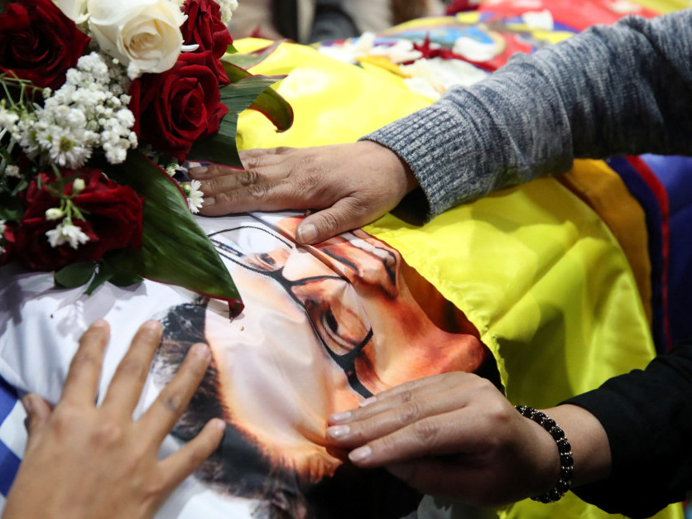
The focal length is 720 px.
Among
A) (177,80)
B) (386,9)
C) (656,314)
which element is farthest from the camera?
(386,9)

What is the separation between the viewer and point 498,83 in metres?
1.00

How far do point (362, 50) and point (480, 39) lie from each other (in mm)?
237

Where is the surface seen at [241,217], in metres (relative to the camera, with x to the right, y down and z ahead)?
(-0.12, -0.05, 0.82)

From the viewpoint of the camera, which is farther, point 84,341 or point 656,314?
point 656,314

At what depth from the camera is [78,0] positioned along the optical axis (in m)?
0.64

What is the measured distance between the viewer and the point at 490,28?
139cm

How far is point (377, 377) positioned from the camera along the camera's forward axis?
0.77m

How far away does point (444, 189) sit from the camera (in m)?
0.91

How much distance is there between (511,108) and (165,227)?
518 mm

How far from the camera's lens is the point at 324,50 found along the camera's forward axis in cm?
128

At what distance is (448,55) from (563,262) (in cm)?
49

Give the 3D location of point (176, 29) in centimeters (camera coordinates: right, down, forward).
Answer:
(-16, -21, 66)

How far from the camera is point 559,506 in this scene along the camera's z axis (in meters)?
0.90

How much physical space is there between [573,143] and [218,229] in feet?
1.82

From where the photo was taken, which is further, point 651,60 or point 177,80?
point 651,60

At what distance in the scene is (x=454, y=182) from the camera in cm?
92

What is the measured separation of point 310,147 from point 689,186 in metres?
0.71

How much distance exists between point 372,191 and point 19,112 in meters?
0.39

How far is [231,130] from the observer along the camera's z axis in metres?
0.78

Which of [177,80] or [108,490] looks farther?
[177,80]

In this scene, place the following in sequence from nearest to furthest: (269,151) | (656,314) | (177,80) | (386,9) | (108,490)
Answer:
(108,490)
(177,80)
(269,151)
(656,314)
(386,9)

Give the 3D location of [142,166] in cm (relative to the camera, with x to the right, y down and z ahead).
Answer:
(-20, -9, 70)
